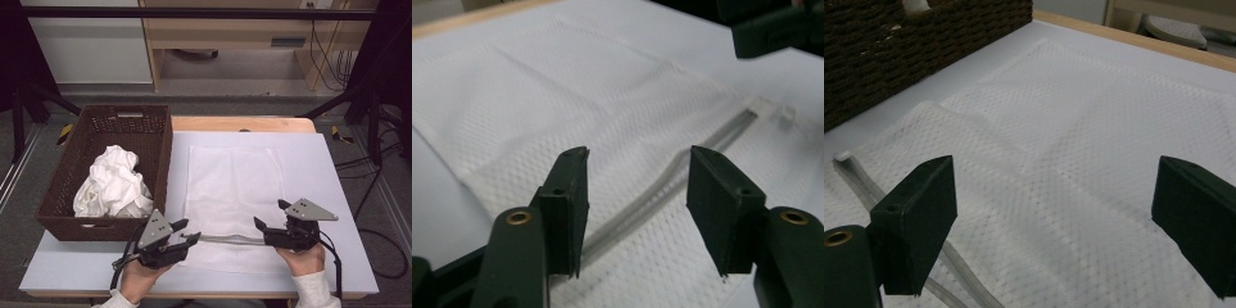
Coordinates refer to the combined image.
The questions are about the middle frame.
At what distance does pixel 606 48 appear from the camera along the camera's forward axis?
14.91 inches

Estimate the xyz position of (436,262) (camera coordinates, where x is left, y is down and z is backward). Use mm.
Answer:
(110, 66, -170)

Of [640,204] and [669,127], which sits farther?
[669,127]

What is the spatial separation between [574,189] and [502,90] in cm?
25.6

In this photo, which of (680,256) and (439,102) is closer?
(680,256)

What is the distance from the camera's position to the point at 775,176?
0.784 feet

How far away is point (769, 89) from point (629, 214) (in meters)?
0.241

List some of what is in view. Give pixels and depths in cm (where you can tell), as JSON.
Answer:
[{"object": "mesh", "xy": [636, 187]}, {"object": "zipper", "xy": [673, 187], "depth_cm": 22.5}]

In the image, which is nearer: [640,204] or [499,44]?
[640,204]

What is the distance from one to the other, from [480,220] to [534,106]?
12.9 centimetres

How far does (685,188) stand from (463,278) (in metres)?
0.184

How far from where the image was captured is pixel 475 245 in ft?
0.591

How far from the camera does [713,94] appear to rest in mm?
320

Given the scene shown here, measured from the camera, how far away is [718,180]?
0.264 feet

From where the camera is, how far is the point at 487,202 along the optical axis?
19.9 cm

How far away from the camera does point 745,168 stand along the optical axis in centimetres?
24.3

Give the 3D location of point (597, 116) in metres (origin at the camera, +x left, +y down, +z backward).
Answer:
(0.021, -0.036, -0.277)

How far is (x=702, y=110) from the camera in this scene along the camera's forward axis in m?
0.299
